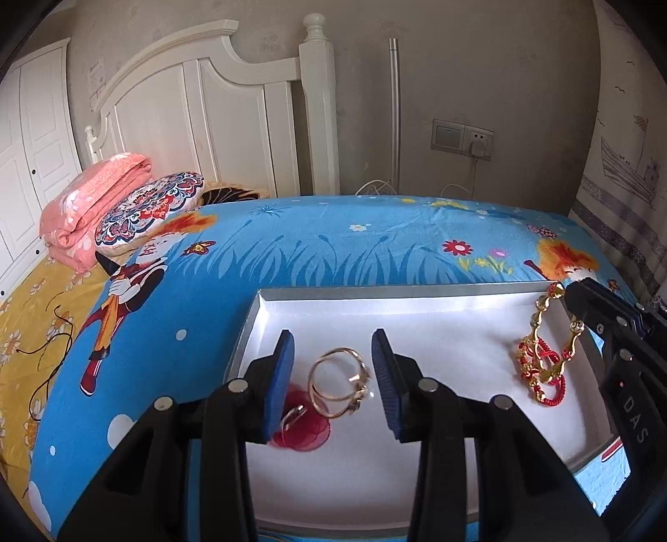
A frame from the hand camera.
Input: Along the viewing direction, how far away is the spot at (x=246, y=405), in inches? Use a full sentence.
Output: The spot at (x=246, y=405) has a depth from the camera of 2.7 inches.
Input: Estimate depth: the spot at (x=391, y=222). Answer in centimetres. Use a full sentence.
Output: Relative to the camera, the spot at (x=391, y=222) sits at a depth of 33.6 centimetres.
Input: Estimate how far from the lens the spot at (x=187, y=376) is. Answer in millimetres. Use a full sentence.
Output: The camera is separated from the spot at (x=187, y=376) by 178 millimetres.
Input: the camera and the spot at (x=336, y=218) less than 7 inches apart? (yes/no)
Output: no
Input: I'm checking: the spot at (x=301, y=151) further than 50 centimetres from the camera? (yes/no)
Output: yes
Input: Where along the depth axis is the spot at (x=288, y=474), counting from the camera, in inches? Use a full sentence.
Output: The spot at (x=288, y=474) has a depth from the camera of 4.8 inches.
